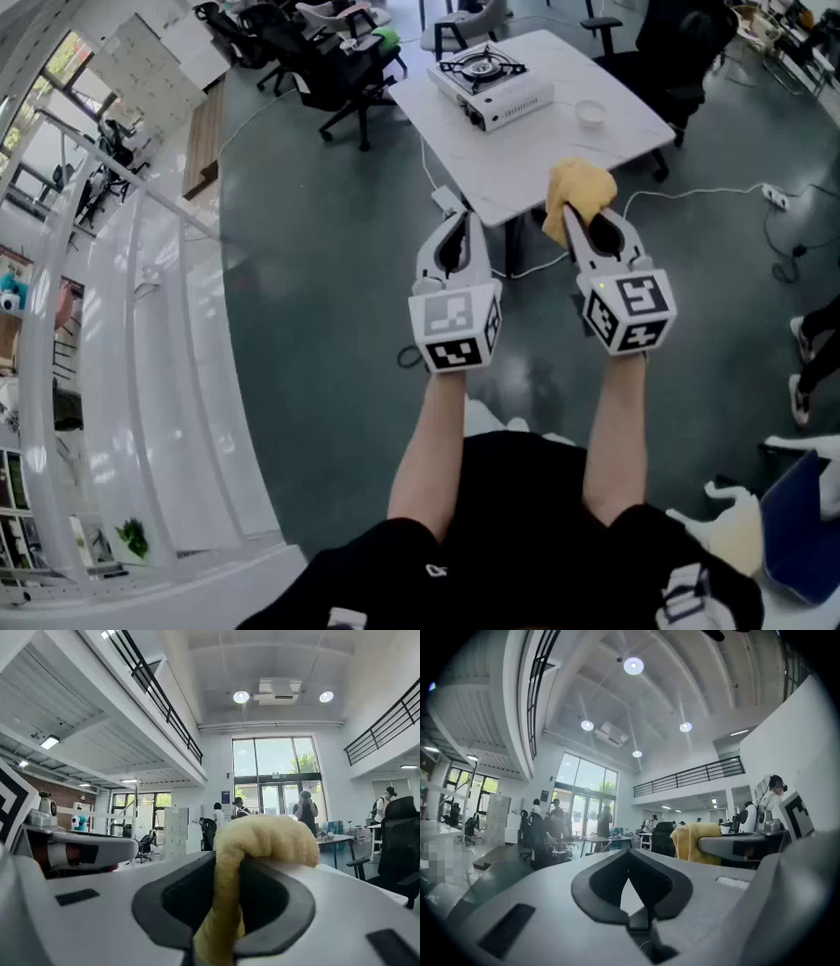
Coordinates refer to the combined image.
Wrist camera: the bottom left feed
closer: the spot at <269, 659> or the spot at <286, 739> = the spot at <269, 659>
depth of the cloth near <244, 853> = 0.1 m
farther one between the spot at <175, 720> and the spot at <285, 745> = the spot at <285, 745>
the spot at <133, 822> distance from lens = 1.9 m
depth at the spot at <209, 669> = 3.5 m
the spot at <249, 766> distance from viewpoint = 5.2 m
